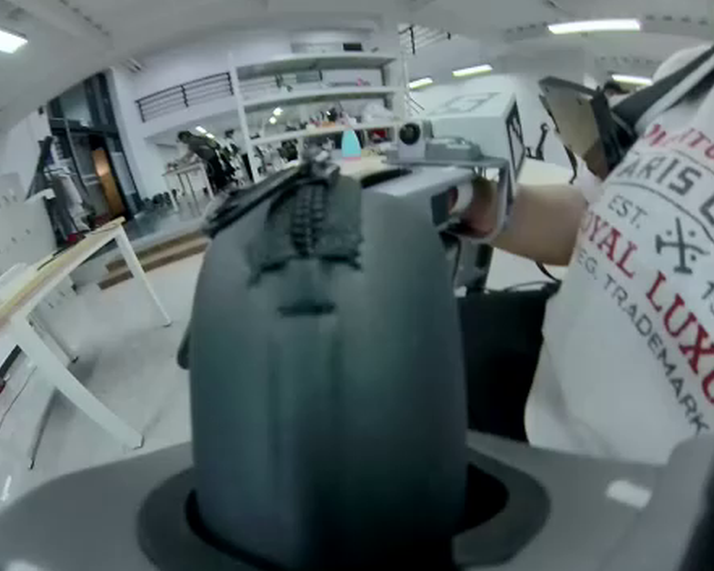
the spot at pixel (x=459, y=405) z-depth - 0.053 m.
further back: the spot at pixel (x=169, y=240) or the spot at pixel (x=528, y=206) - The spot at pixel (x=169, y=240).
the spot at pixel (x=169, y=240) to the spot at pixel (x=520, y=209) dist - 2.928 m.
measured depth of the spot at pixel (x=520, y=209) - 0.242 m.
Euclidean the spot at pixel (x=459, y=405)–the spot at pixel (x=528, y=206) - 0.279 m.
